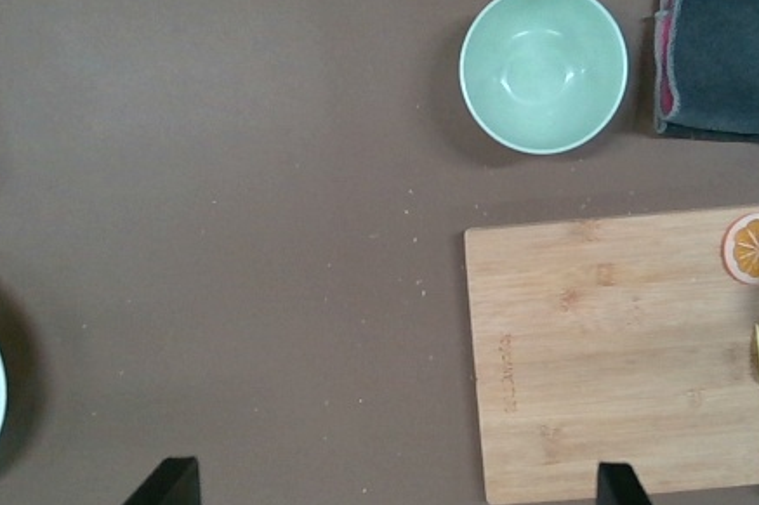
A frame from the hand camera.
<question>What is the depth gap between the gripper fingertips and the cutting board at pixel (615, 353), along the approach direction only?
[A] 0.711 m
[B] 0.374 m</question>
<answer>[B]</answer>
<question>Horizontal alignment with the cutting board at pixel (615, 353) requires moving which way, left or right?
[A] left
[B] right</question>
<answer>[B]</answer>
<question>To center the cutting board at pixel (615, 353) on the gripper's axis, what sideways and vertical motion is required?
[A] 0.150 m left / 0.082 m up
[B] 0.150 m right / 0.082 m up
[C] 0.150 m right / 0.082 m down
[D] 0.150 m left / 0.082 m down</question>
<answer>[C]</answer>
